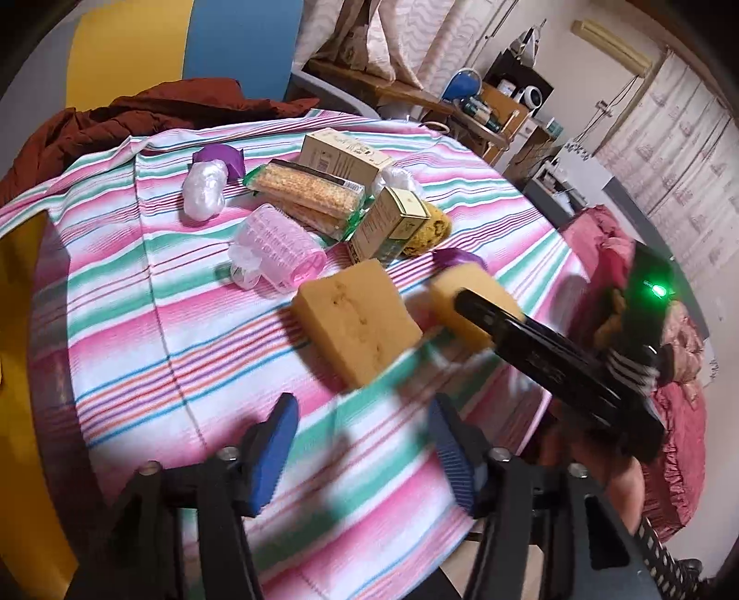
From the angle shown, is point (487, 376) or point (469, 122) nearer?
point (487, 376)

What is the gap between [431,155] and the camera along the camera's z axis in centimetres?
46.5

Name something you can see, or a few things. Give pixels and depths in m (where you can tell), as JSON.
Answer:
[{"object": "cracker packet", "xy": [304, 188], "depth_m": 0.221}, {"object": "pink curler pack", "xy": [271, 249], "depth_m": 0.183}, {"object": "cream box", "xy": [342, 151], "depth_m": 0.267}, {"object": "golden tray", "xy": [22, 324]}, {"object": "green-gold box", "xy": [393, 221], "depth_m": 0.192}]

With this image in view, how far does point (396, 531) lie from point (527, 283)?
0.34 m

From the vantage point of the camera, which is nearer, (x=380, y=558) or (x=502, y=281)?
(x=380, y=558)

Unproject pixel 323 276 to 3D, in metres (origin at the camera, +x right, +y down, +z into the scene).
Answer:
(-0.031, -0.036, 0.218)

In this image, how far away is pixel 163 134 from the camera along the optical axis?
8.93 inches

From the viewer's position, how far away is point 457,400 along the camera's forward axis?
0.20 metres

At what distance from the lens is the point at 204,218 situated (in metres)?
0.20

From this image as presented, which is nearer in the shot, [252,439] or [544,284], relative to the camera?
[252,439]

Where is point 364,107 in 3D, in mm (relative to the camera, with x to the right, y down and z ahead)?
(3, -563, 587)

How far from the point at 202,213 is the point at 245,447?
0.652 ft

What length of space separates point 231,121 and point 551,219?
2.62 m

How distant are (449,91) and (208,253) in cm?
194.0

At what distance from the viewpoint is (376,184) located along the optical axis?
27.1 cm

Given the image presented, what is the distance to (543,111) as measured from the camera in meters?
1.70

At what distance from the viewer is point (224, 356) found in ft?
0.52

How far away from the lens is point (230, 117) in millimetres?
341
